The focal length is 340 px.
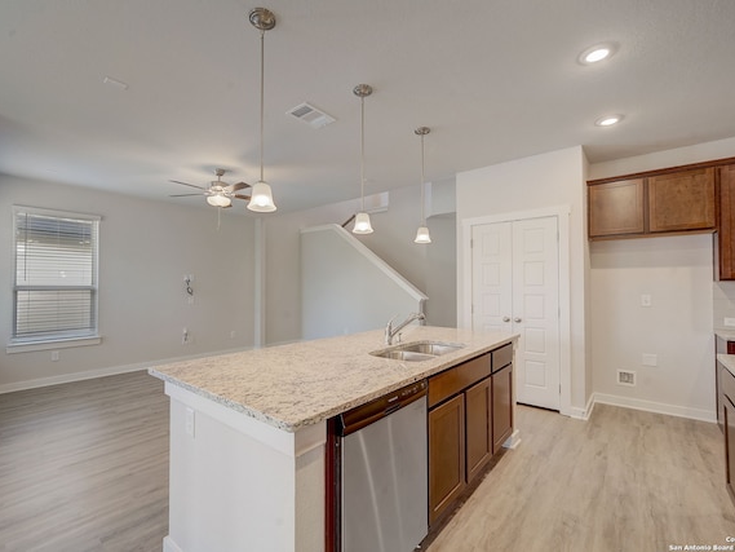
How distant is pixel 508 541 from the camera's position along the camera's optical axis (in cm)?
182

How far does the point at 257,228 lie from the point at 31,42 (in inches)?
199

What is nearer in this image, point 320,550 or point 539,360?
point 320,550

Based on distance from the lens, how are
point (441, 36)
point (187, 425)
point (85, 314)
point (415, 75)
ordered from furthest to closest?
point (85, 314)
point (415, 75)
point (441, 36)
point (187, 425)

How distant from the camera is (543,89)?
2496 mm

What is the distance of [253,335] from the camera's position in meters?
7.07

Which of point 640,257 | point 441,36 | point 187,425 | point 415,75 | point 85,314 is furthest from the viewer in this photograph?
point 85,314

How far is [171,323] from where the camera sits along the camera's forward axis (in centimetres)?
580

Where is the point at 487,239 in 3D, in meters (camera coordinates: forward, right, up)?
(4.03, 1.41, 0.42)

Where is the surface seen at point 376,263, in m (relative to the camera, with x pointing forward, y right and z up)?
(6.27, 0.17, 0.24)

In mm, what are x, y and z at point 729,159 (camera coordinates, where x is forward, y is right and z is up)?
(3029, 3188, 1025)

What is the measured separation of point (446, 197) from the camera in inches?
221

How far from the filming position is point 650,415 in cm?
351

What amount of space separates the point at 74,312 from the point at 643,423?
23.2ft

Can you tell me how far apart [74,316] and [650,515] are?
6549 millimetres

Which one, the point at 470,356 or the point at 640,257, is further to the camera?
the point at 640,257

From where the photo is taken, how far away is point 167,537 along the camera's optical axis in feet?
5.83

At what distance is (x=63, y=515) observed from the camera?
2042mm

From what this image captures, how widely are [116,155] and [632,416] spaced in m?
6.06

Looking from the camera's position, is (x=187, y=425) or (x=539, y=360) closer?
(x=187, y=425)

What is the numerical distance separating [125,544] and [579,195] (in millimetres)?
4424

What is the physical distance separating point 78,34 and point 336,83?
1.49 metres

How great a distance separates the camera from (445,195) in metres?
5.63
